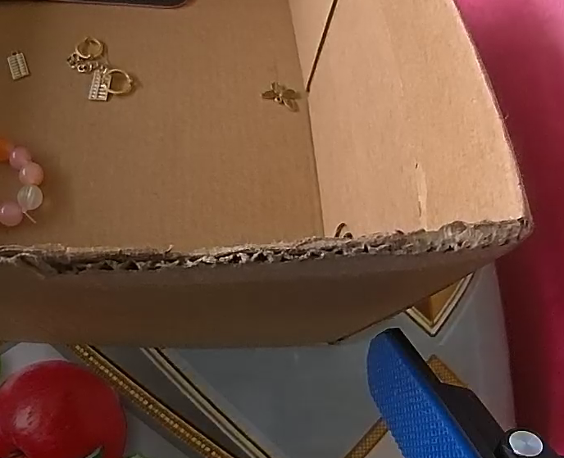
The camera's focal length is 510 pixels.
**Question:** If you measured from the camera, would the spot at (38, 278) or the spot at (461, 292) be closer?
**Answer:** The spot at (38, 278).

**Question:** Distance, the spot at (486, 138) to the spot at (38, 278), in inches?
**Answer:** Approx. 3.3 inches.

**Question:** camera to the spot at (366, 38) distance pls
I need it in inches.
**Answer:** Approx. 5.9 inches.

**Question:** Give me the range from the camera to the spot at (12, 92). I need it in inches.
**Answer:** Approx. 8.3 inches.

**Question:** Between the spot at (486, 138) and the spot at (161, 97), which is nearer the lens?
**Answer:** The spot at (486, 138).

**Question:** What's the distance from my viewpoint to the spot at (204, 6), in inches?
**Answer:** Approx. 9.6 inches.

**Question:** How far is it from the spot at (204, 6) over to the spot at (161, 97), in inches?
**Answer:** Approx. 2.5 inches.

